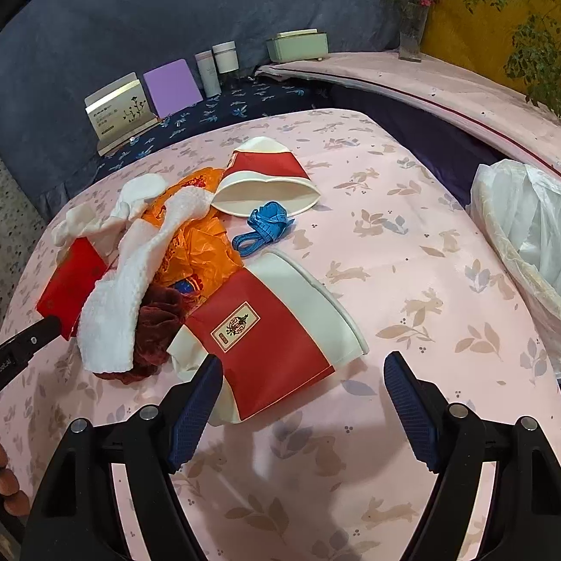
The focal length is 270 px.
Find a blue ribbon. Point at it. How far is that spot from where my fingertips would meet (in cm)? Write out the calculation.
Where the fingertips would meet: at (306, 364), depth ≈ 12.9 cm
Blue ribbon: at (264, 225), depth ≈ 19.8 cm
Forward = object depth − fingertip depth = 19.8 − 12.9 = 6.9 cm
Right of the fingertips ≈ -3.1 cm
Down from the fingertips ≈ -8.6 cm
Total distance = √(forward² + right² + down²) = √(6.9² + (-3.1)² + (-8.6)²) = 11.5 cm
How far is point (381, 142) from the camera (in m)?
0.287
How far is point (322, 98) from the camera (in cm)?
65.6
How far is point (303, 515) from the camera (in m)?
0.102
